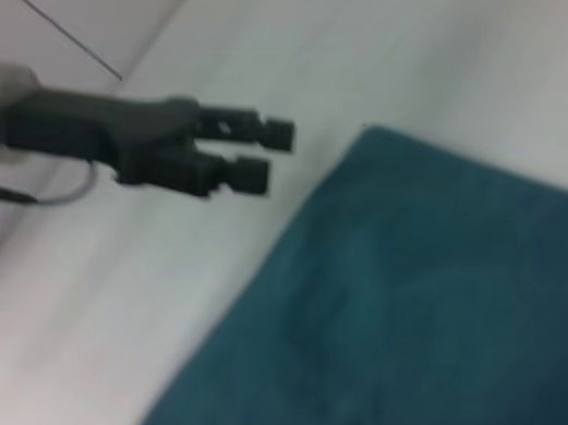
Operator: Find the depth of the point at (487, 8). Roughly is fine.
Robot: 41 centimetres
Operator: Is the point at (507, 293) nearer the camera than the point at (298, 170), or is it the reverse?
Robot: the point at (507, 293)
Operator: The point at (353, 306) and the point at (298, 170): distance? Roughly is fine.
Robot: 14 centimetres
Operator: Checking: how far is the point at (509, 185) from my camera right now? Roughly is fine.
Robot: 31 centimetres
